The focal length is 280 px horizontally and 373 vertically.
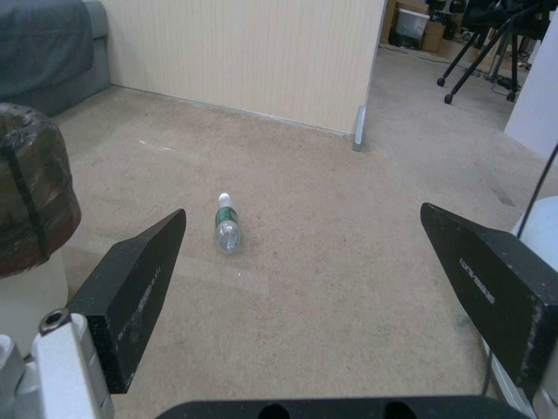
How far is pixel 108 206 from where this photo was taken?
76.9 centimetres

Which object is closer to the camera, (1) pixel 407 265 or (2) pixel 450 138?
(1) pixel 407 265

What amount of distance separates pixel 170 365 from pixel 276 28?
106.5 cm

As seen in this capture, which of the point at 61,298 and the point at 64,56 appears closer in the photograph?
the point at 61,298

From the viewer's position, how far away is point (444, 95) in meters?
2.074

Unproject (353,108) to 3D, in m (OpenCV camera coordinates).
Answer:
(0.336, -0.349, 1.304)

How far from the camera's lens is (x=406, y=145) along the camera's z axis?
129.6 centimetres

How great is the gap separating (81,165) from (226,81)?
2.205 feet

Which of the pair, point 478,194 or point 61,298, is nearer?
point 61,298

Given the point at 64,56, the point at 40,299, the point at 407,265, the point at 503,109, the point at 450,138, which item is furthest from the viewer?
the point at 503,109

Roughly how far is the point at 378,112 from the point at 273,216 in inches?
41.22

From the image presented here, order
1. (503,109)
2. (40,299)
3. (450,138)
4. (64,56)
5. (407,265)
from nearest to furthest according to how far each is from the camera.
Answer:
(40,299)
(407,265)
(64,56)
(450,138)
(503,109)

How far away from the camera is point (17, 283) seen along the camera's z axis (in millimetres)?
406

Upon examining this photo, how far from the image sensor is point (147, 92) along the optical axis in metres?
1.371

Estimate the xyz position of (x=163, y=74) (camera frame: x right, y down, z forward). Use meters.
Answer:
(-0.559, -0.481, 1.341)

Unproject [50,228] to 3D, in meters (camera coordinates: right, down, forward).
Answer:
(-0.330, 0.021, 0.402)

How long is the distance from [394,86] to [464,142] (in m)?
0.719

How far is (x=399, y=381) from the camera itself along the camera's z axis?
1.704 ft

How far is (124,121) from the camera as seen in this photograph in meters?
1.114

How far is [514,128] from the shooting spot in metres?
1.575

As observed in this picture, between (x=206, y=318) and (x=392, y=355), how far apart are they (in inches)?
14.41

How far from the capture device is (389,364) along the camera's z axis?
54.0cm

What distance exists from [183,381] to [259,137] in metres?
0.833
